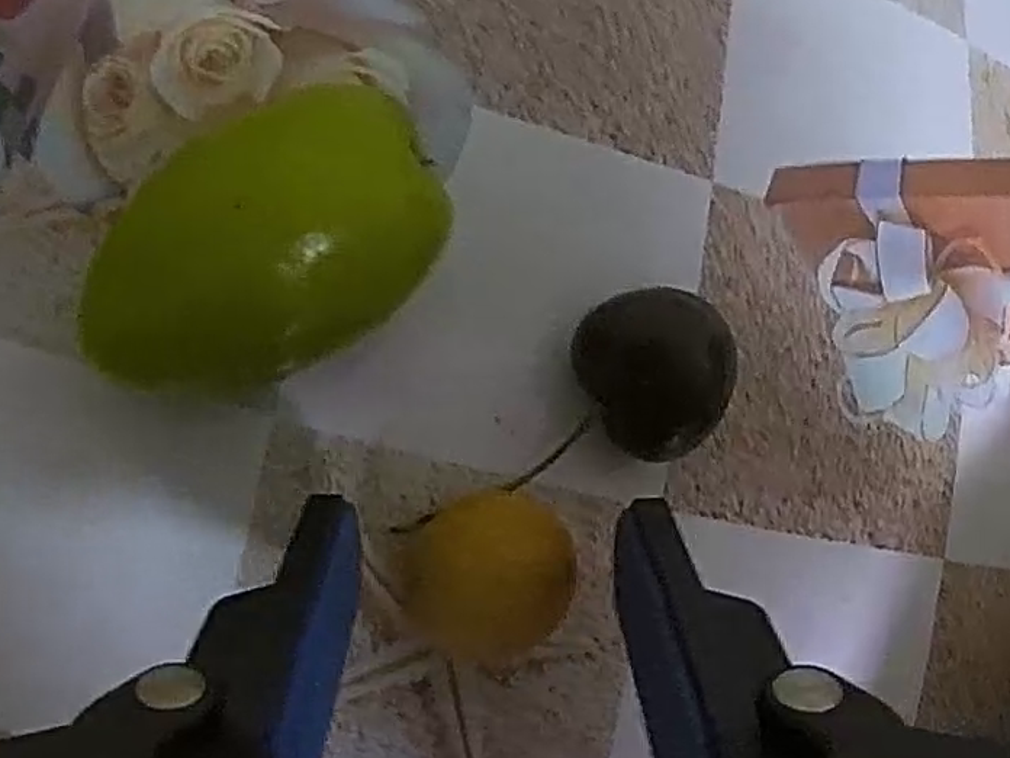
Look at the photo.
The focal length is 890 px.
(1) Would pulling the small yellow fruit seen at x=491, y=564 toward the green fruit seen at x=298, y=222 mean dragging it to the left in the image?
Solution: yes
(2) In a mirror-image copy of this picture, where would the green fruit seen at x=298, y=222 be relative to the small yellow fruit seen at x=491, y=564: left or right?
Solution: right
